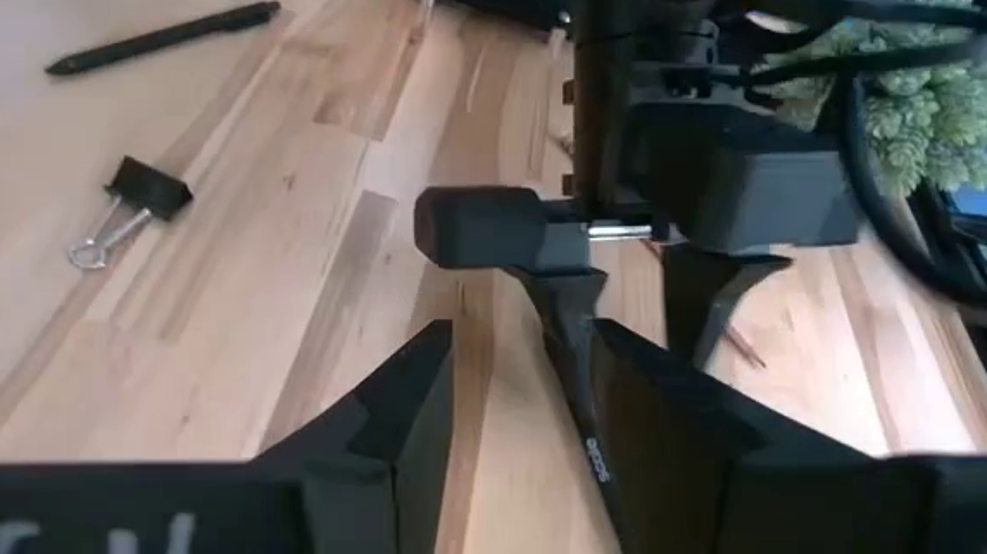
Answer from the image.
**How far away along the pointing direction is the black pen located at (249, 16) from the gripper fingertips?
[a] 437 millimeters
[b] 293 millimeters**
b

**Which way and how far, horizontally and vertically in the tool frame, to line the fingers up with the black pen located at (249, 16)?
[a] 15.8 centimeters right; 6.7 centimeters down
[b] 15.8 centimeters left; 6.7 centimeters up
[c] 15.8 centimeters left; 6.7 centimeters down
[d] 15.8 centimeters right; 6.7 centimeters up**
b

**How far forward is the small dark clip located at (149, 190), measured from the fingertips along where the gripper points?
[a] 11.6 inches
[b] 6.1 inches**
b

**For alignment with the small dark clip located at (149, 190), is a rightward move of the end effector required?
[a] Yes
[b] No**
b

